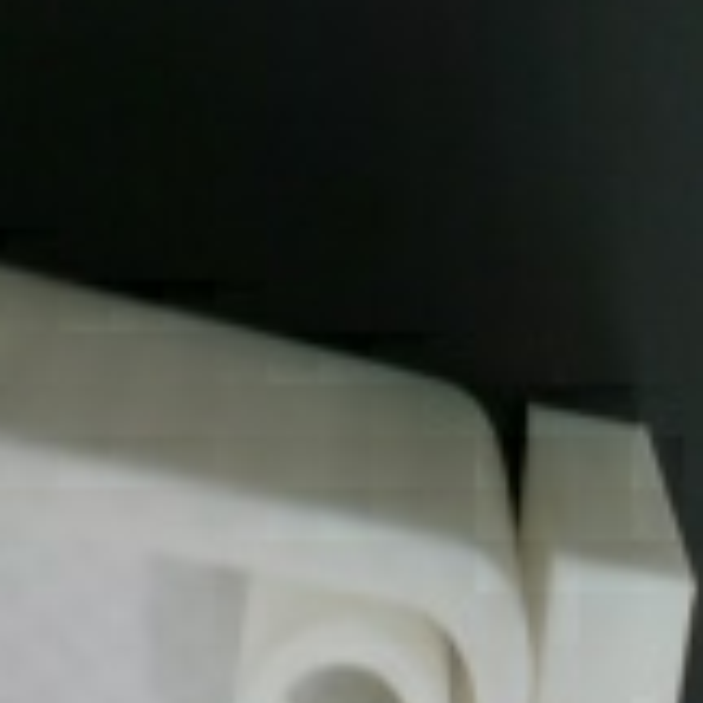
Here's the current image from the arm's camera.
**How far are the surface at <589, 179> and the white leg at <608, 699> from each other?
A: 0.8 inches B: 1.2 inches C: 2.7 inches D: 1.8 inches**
D

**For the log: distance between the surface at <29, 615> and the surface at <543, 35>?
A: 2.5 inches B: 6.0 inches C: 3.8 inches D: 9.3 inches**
C

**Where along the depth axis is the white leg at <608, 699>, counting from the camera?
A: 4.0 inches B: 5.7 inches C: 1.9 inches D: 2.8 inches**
B

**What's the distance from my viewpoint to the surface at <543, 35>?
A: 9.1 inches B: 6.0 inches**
B

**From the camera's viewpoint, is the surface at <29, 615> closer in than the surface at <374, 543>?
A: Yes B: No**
B

